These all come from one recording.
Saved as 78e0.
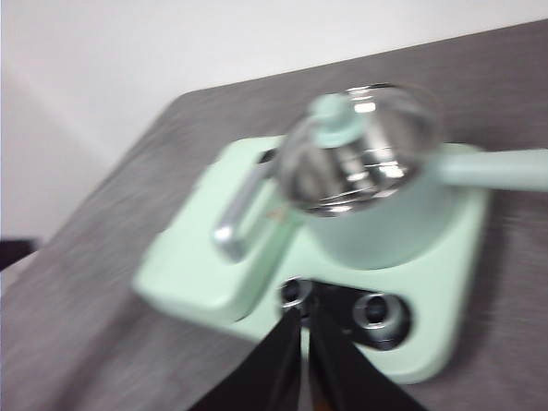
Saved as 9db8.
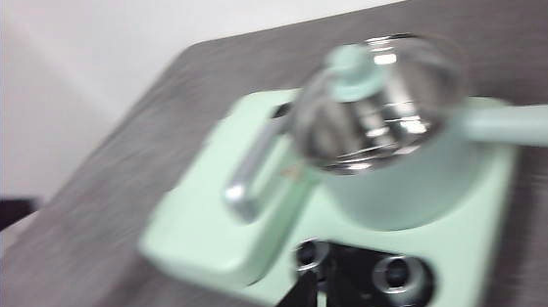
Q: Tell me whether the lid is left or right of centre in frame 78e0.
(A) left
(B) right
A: B
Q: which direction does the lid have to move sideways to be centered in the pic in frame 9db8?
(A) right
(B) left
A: B
